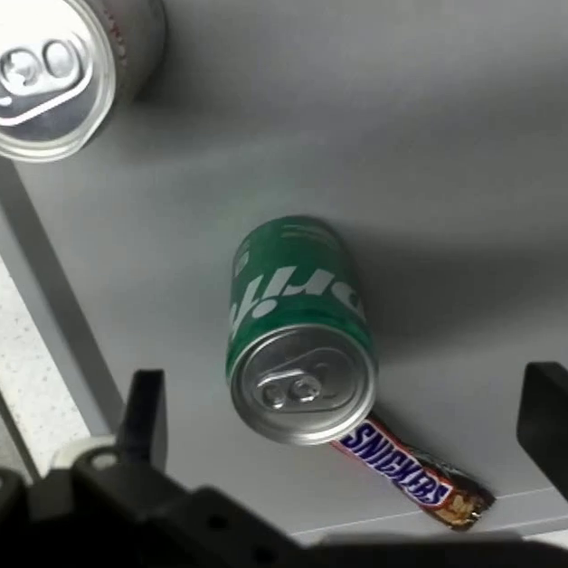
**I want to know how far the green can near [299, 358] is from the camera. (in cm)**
~23.2 cm

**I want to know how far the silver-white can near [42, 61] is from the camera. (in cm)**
~18.6 cm

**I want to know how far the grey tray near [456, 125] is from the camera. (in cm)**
~28.9 cm

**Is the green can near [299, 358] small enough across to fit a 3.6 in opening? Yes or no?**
yes

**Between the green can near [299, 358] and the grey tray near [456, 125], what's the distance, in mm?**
~137 mm

